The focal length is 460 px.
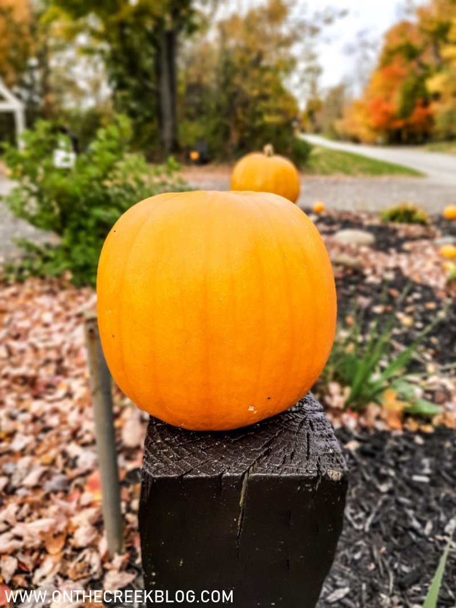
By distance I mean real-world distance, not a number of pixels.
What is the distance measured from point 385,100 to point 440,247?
124 ft

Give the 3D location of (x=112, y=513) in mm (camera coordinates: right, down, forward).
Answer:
(-460, 836, 1835)

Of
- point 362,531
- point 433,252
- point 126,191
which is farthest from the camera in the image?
point 433,252

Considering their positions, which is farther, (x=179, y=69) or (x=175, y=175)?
(x=179, y=69)

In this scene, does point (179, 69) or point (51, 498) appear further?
point (179, 69)

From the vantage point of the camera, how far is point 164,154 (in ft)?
57.3

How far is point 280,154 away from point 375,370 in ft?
48.9

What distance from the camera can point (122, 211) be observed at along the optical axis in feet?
12.4

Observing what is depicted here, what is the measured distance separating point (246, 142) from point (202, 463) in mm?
17171

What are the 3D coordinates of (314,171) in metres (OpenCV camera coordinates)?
(3.18, -4.90, 16.97)

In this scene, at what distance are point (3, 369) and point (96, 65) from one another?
21.1 metres

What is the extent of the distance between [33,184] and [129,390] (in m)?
3.46

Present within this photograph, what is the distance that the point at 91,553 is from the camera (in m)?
1.89

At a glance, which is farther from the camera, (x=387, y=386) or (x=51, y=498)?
(x=387, y=386)

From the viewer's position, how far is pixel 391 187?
13297mm

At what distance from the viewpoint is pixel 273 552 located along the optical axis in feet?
3.67

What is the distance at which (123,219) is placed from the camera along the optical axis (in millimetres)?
1175

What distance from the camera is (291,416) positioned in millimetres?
1278

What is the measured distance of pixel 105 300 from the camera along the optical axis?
1138 mm

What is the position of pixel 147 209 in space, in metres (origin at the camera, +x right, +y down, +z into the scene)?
(-0.20, -0.23, 1.15)

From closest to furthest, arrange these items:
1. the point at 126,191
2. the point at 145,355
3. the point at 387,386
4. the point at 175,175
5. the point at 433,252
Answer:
1. the point at 145,355
2. the point at 387,386
3. the point at 126,191
4. the point at 433,252
5. the point at 175,175

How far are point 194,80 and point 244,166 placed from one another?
17465 mm

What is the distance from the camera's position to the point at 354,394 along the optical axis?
262 centimetres
